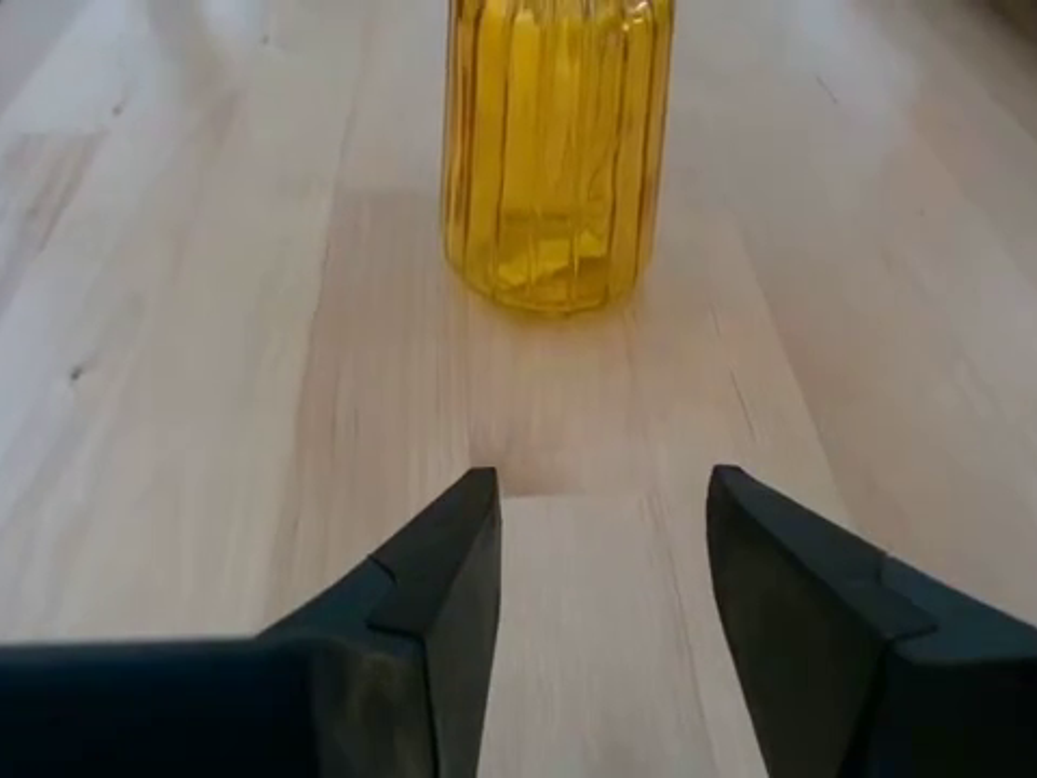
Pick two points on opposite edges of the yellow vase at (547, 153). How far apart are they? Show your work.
True span ≈ 6.0 cm
Endpoints: (446, 148), (660, 159)
Apparent span = √((660 - 446)² + (159 - 148)²) = 214 px
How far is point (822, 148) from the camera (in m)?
0.279
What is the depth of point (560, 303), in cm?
21.2
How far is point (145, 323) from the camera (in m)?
0.209
